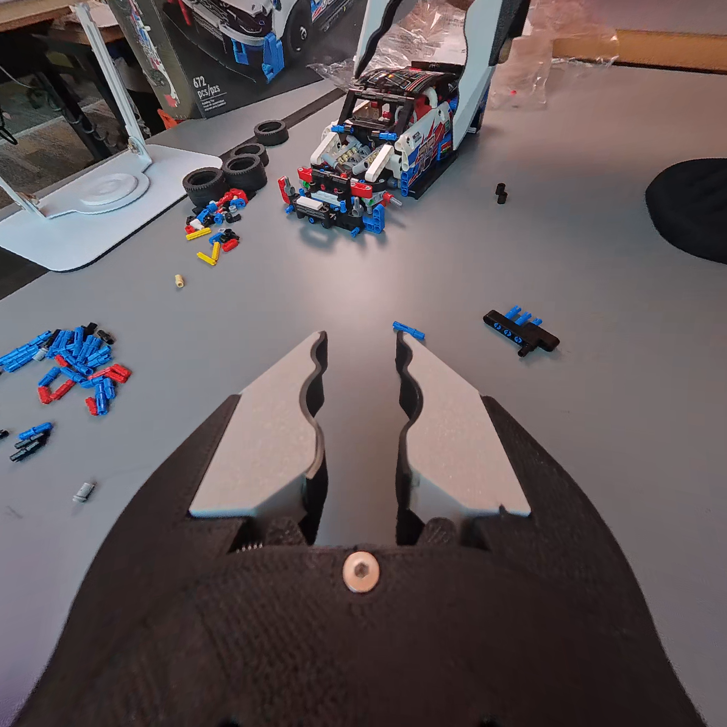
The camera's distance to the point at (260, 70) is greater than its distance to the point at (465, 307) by 23.6 cm.
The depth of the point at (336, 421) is 18.6 cm.
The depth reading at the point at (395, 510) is 15.7 cm.
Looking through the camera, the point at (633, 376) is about 18.6 cm away.
